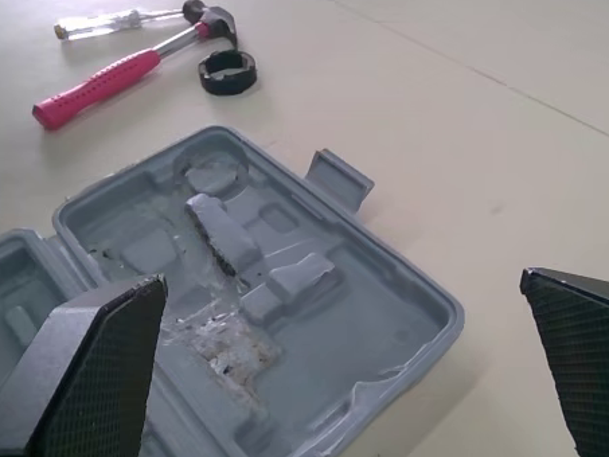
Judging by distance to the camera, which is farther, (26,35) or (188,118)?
(26,35)

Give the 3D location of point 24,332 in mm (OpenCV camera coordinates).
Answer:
(-135, 50, 251)

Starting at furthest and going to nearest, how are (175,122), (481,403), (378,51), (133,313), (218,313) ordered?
(378,51) → (175,122) → (218,313) → (481,403) → (133,313)

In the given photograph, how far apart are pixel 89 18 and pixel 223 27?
0.142m

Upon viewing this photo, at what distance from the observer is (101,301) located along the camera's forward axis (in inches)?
3.20

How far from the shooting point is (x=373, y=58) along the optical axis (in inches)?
17.05

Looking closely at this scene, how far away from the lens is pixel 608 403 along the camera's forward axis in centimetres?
7.6

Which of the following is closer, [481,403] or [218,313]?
[481,403]

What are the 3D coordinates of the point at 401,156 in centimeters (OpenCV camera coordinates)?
(6.3, -4.7, 34.8)

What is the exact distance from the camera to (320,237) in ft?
0.946

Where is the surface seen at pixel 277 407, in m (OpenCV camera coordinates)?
(-0.012, 0.077, 0.226)

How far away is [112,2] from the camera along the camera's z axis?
20.09 inches

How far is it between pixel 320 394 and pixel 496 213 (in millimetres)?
155

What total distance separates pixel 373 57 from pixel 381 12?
0.252 feet

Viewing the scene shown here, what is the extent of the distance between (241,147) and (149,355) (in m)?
0.248

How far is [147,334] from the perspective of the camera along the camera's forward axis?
92 millimetres

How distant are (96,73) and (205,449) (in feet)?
1.109

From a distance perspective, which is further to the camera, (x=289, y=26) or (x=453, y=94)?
(x=289, y=26)

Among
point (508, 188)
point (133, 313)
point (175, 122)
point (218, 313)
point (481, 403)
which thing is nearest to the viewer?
point (133, 313)

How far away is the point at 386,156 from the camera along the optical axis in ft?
1.145

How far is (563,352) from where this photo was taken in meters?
0.089

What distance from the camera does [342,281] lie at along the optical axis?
0.269 m

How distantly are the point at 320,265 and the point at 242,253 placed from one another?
43 millimetres
